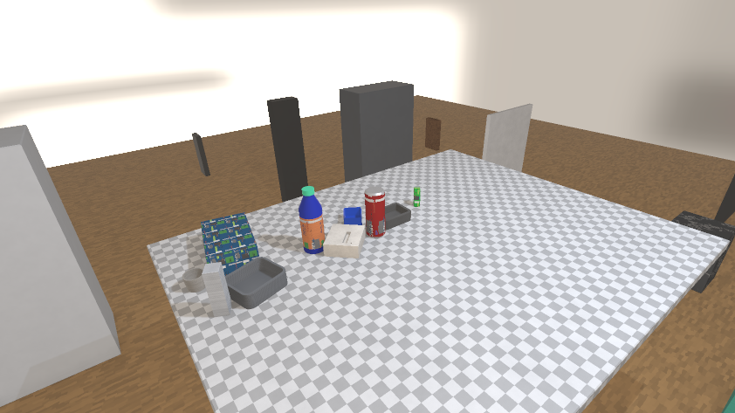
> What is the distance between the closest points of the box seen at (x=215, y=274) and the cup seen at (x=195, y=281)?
3 inches.
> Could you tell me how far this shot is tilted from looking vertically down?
63 degrees.
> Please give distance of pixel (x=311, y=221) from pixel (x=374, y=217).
7 inches.
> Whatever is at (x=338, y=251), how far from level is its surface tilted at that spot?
90 degrees.
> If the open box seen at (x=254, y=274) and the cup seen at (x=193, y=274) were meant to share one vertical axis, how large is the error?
6 inches.
